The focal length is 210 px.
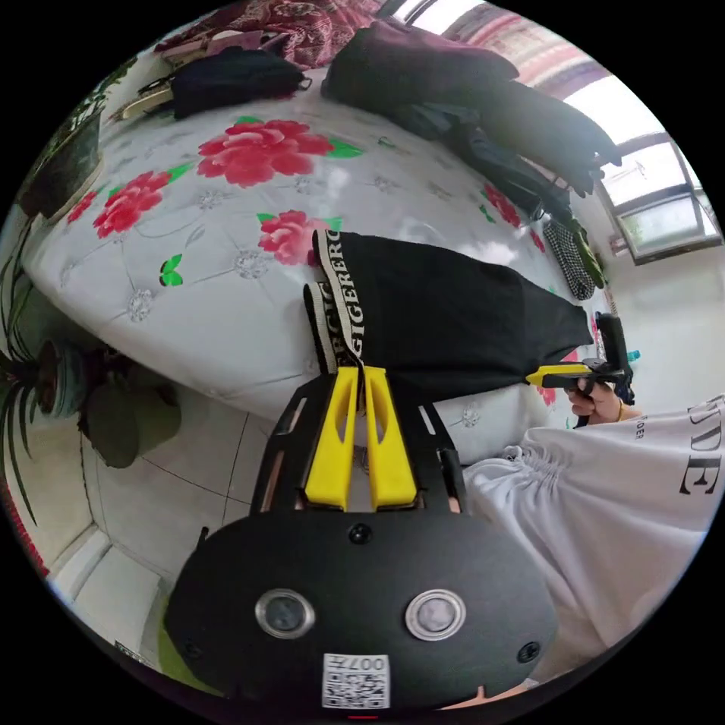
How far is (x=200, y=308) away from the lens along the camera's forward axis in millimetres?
140

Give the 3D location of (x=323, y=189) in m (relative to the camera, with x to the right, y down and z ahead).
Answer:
(-0.045, -0.199, 0.196)

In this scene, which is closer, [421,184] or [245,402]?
[245,402]

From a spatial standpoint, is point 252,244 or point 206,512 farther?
point 206,512

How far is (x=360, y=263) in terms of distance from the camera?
0.602 feet

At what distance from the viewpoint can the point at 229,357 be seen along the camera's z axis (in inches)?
5.81

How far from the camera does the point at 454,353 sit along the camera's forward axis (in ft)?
0.670

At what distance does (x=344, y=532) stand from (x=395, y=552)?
0.014m

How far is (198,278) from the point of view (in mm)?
141

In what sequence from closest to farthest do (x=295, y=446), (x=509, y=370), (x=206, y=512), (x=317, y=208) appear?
(x=295, y=446), (x=317, y=208), (x=509, y=370), (x=206, y=512)

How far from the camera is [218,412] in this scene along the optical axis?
2.429 ft

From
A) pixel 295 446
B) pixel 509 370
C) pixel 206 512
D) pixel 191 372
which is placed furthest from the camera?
pixel 206 512

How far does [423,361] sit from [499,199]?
1.603 ft

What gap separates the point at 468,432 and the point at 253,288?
0.260 m

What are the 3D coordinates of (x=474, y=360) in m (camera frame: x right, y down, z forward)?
(0.120, -0.003, 0.212)

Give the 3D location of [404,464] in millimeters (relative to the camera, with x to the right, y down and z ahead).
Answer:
(15, 36, 69)

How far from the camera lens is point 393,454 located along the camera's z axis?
7.2 centimetres

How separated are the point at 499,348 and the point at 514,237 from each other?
0.306m

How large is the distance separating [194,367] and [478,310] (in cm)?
29.1

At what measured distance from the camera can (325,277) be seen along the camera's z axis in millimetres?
181

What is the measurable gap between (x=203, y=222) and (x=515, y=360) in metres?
0.393

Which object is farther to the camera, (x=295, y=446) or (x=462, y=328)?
(x=462, y=328)

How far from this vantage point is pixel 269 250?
167 mm
